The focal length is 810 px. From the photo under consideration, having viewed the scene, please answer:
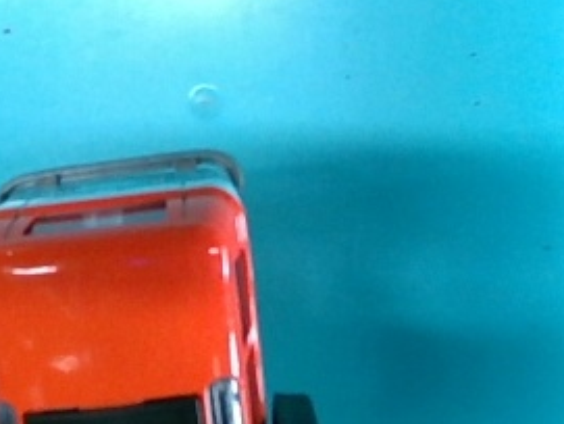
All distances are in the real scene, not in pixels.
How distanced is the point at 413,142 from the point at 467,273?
0.044 meters

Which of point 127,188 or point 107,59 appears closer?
point 127,188

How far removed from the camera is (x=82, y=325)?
12.5 cm

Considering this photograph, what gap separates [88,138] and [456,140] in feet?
0.361

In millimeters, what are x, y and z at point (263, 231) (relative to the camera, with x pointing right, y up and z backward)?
(-6, -6, -247)

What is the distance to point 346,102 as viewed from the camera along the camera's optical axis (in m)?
0.241

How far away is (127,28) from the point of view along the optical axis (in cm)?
23.0

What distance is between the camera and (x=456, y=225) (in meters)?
0.252

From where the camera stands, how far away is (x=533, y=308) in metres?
0.260

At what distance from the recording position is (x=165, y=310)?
4.98 inches

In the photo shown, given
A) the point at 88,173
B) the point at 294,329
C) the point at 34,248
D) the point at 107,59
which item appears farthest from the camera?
the point at 294,329

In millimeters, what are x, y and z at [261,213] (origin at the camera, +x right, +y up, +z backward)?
(-7, 0, -245)

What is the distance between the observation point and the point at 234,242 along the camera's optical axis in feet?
0.427

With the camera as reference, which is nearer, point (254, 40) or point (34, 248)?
point (34, 248)

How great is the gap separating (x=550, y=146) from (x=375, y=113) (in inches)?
2.12

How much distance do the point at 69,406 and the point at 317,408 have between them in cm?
14.4

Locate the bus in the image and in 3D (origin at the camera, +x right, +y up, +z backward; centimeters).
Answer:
(111, 329), at (-2.7, -1.8, -12.6)

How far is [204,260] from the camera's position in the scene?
4.99 inches
